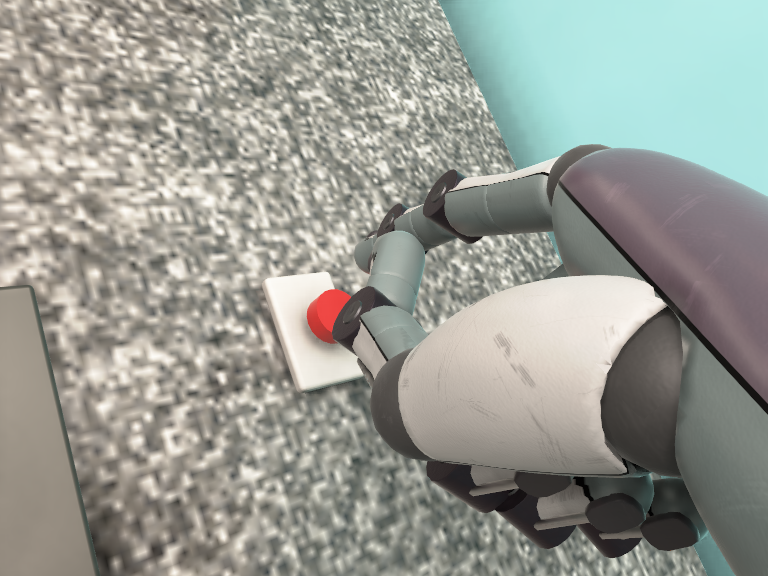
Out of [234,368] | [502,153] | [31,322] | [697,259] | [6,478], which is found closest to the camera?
[697,259]

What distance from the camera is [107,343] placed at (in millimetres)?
214

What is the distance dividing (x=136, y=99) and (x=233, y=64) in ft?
0.190

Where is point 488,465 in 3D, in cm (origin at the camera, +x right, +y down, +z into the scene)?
(1.7, 2.9, 10.7)

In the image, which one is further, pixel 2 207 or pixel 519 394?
pixel 2 207

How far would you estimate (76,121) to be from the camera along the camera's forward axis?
0.797 ft

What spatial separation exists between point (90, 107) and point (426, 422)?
20.6 centimetres

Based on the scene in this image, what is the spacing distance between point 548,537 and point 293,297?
0.149 metres

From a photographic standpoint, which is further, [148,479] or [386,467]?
[386,467]

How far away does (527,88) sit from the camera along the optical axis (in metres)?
0.433

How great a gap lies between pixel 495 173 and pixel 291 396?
21.1 cm

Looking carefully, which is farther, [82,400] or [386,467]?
[386,467]

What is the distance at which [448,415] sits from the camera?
0.340 feet

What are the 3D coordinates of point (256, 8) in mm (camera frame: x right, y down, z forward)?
(-66, -144, 330)

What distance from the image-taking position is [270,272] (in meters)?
0.264

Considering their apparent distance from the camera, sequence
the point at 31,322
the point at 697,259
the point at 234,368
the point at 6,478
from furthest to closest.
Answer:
the point at 234,368
the point at 31,322
the point at 6,478
the point at 697,259

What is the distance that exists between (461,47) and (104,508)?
396mm

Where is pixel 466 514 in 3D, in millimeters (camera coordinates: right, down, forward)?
(35, 95, 269)

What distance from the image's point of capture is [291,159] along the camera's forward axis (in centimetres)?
29.8

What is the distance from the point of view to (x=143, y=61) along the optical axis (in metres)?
0.273

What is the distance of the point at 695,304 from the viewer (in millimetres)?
77

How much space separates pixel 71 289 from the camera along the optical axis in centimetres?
21.5

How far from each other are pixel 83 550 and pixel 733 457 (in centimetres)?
17.3
